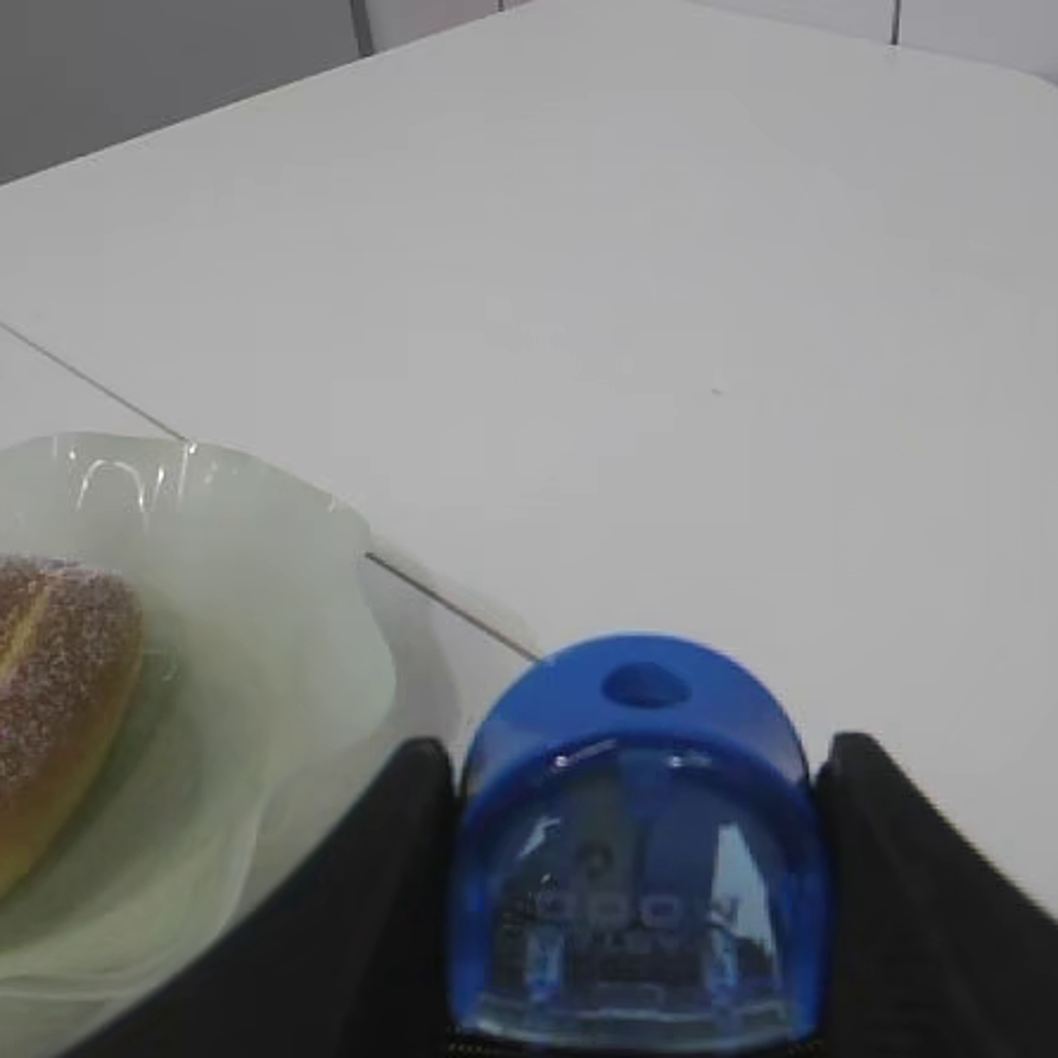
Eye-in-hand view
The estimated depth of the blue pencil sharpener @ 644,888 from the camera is 11 centimetres.
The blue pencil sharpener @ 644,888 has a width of 3 centimetres.
